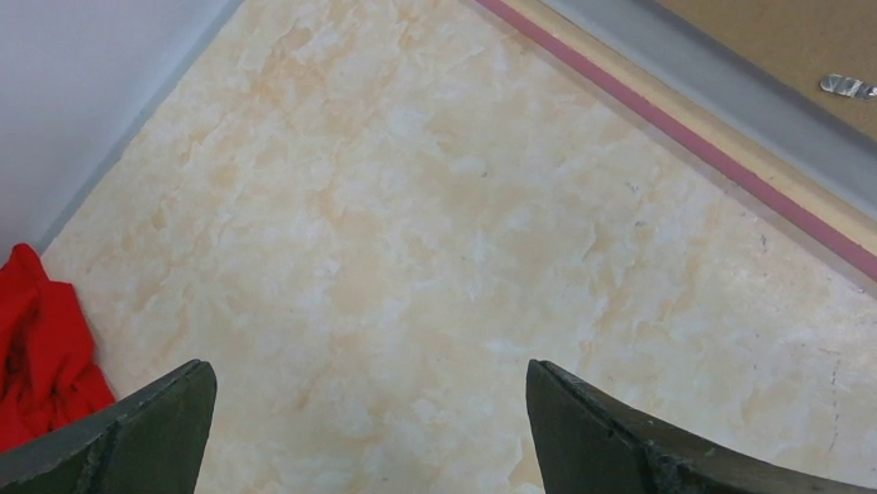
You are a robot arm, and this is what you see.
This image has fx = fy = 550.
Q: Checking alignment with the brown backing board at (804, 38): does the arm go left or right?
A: Right.
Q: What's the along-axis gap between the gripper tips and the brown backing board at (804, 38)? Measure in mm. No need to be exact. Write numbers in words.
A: Two hundred sixty-five millimetres.
